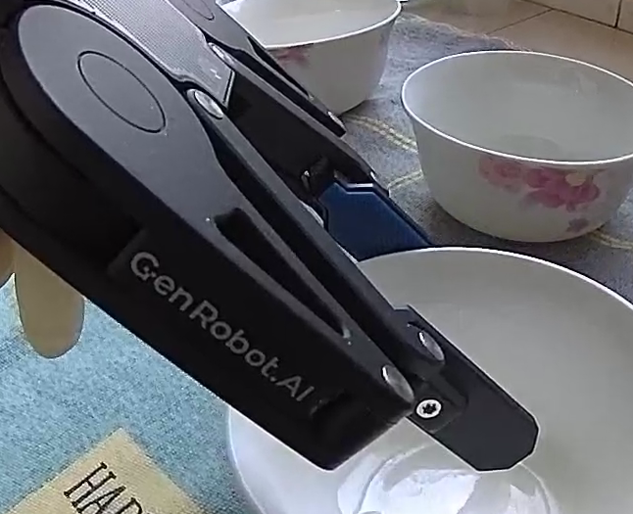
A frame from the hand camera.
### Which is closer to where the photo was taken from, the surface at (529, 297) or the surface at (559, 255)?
surface at (529, 297)

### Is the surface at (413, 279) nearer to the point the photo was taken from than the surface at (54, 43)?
No.

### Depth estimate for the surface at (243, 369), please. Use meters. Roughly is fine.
0.10

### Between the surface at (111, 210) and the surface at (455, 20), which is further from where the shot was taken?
surface at (455, 20)

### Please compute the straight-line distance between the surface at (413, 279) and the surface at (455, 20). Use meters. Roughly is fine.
0.39

